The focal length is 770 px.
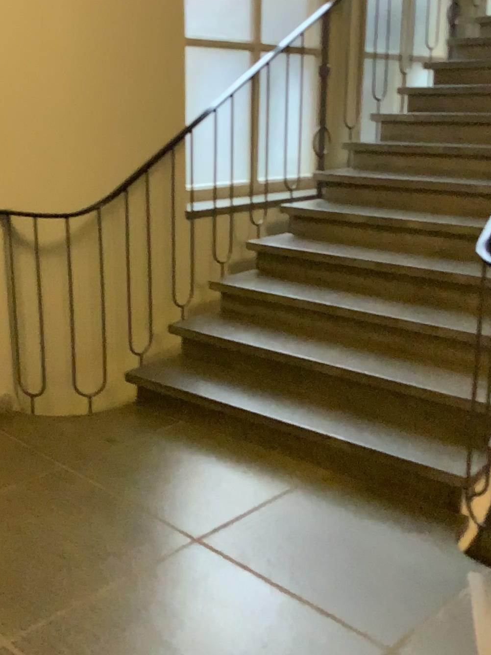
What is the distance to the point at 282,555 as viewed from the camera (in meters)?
2.44

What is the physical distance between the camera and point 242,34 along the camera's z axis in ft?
14.5

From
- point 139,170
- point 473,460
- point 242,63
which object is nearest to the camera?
point 473,460

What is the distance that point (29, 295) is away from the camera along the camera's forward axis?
11.4 feet

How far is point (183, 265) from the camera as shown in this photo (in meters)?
4.03

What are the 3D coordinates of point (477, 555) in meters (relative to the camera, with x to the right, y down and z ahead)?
(0.72, 0.71, 2.47)

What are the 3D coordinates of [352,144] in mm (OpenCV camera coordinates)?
(659, -1127, 4729)

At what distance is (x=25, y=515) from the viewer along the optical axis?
262 cm

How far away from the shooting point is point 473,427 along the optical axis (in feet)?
9.63

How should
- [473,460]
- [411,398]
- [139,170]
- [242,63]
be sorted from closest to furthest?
[473,460], [411,398], [139,170], [242,63]

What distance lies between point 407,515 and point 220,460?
766 millimetres

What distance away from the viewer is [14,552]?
2.41m

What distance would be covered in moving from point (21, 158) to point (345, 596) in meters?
2.22

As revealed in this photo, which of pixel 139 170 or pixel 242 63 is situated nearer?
pixel 139 170

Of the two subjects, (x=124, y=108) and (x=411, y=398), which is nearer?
(x=411, y=398)

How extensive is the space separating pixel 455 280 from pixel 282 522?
61.5 inches

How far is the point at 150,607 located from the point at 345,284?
2.08 meters

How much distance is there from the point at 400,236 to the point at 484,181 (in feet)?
2.10

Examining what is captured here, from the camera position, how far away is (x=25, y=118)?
3286 mm

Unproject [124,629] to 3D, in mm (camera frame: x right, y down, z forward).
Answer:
(-319, 794, 2079)

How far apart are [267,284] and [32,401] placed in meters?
1.28

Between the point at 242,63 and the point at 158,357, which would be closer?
the point at 158,357

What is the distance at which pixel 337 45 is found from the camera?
4.64 metres
